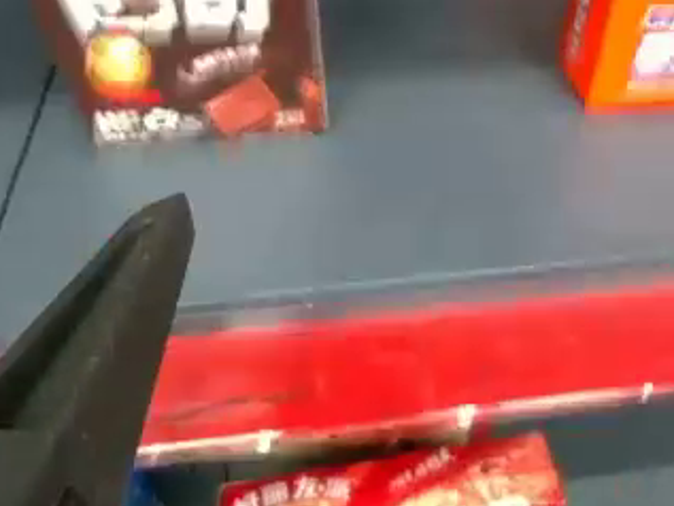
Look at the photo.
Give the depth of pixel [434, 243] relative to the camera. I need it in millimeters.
It's 235 mm away.
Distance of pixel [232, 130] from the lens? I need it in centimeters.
Depth: 28.1 cm.
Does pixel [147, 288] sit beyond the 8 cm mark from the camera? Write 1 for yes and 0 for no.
1
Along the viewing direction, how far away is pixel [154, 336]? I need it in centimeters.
Maybe 10.9 cm.
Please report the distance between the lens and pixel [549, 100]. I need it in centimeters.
The depth is 28.4 cm.
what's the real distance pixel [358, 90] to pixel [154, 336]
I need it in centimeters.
They're about 21.1 cm apart.
